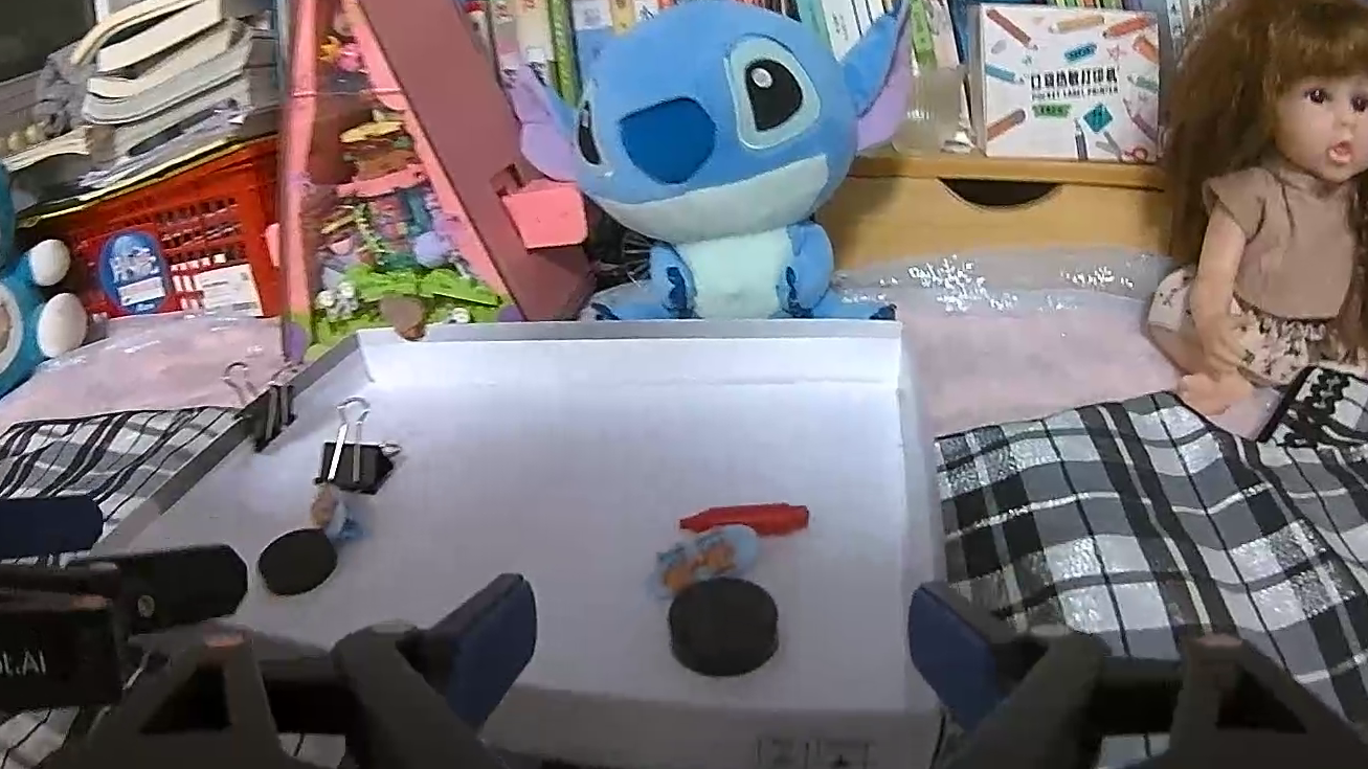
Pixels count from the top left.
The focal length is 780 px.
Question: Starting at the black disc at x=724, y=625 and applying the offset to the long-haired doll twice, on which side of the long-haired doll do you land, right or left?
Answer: right

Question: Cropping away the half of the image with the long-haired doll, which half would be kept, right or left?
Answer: left

